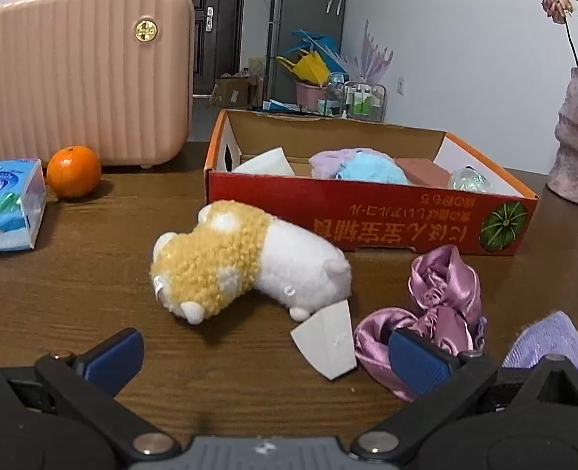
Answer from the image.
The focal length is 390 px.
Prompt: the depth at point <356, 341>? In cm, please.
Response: About 22.5 cm

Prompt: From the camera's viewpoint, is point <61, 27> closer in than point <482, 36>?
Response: Yes

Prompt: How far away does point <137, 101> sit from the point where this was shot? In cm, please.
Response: About 40.5 cm

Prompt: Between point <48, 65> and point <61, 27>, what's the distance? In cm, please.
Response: About 4.8 cm

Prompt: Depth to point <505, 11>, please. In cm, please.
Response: About 96.4 cm

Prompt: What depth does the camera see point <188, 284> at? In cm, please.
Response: About 22.3 cm

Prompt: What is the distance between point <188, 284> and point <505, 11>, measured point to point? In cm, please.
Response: About 132.0 cm

